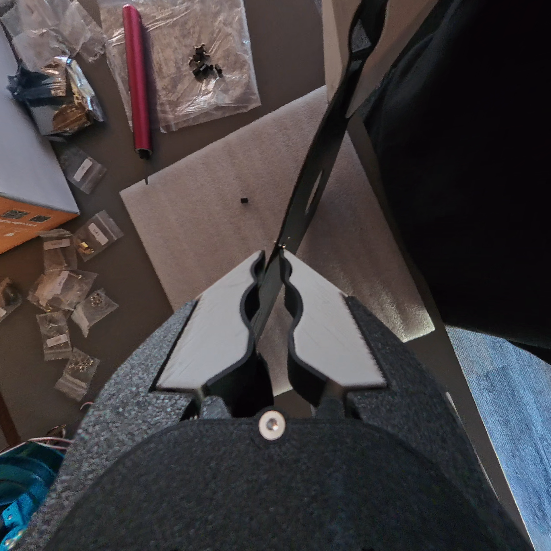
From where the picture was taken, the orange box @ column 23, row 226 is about 270 mm away.
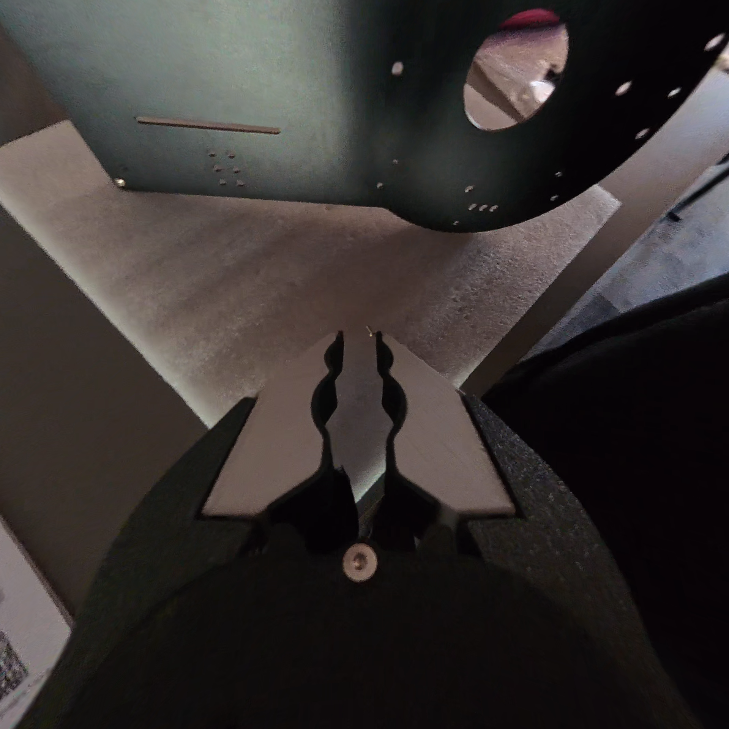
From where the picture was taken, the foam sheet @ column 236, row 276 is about 172 mm away.
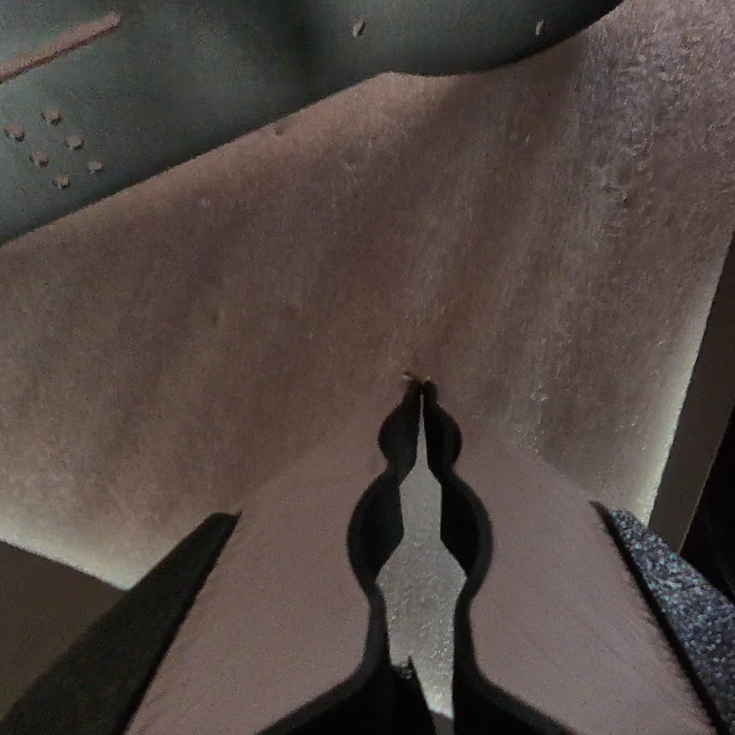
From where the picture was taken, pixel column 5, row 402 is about 184 mm away.
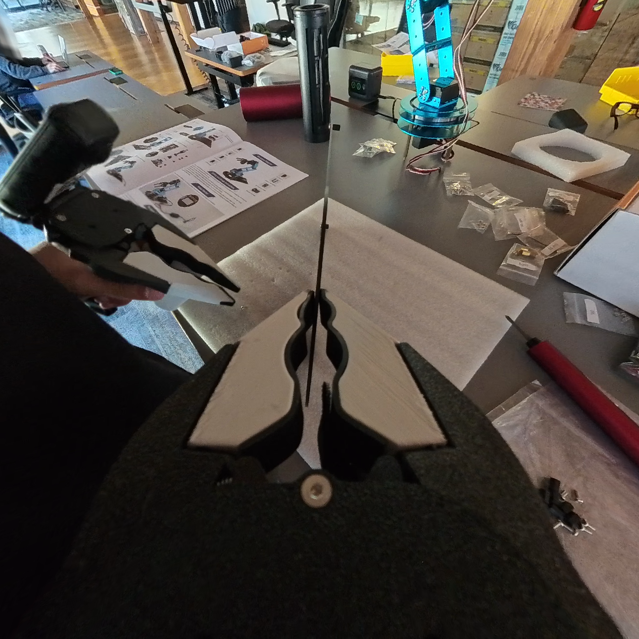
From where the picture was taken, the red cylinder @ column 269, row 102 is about 593 mm away.
